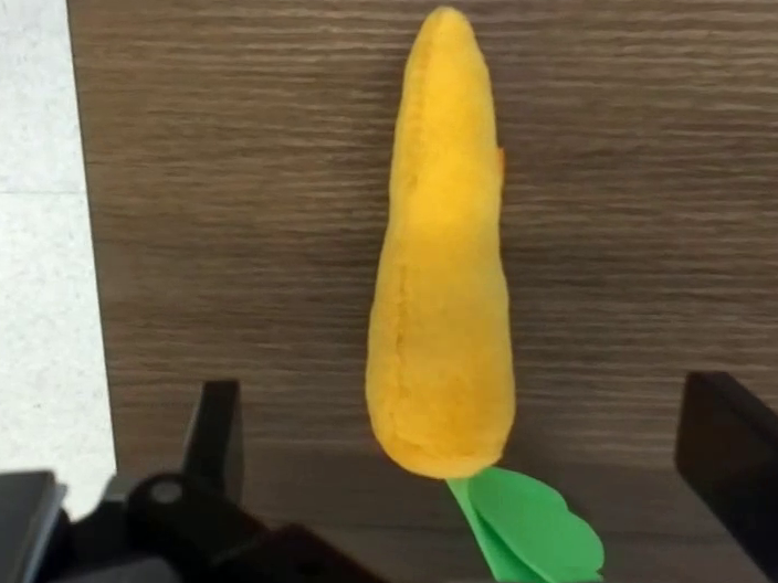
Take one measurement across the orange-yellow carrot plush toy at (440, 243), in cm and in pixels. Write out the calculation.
Physical size ≈ 10.9 cm
Edge pixels: (440, 8), (440, 478)
Size in the image = 478 − 8 = 470 px
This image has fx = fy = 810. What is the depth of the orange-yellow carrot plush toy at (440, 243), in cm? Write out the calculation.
Distance = focal length × physical size / size in the image = 810 × 10.9 / 470 = 18.8 cm
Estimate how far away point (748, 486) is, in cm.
13.8
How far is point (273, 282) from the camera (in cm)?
23.8
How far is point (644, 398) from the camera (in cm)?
23.3
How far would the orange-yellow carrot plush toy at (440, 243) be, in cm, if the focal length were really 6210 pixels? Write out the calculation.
Distance = focal length × physical size / size in the image = 6210 × 10.9 / 470 = 144.0 cm
